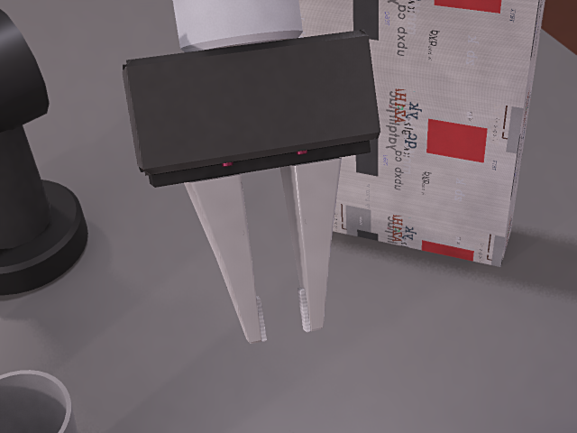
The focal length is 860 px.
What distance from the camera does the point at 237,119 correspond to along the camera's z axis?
372 mm

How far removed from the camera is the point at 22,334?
73.7cm

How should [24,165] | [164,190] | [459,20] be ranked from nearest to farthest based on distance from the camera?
[459,20] < [24,165] < [164,190]

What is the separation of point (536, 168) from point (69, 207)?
45.3 cm

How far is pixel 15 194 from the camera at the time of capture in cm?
73.6

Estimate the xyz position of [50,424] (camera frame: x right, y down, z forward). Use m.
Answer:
(-0.163, 0.142, 0.591)

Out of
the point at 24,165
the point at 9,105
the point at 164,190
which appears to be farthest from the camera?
the point at 164,190

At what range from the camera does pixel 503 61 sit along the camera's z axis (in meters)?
0.621

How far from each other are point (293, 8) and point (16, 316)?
1.587ft

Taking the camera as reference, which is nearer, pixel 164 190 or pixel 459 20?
pixel 459 20

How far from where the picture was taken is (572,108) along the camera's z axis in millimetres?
918

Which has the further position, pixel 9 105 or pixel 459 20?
pixel 9 105

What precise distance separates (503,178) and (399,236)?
0.122 m

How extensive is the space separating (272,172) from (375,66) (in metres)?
0.236

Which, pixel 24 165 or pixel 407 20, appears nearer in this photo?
pixel 407 20

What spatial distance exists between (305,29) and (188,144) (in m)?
0.323

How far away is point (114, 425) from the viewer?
663 millimetres

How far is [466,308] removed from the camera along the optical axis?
72.5 centimetres

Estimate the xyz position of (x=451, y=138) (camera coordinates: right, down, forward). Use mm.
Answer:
(129, -62, 683)

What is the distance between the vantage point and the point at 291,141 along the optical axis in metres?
0.379

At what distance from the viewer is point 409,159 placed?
28.06 inches

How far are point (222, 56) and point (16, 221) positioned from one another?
1.452 ft

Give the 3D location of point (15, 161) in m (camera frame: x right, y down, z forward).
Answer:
(-0.229, -0.046, 0.723)
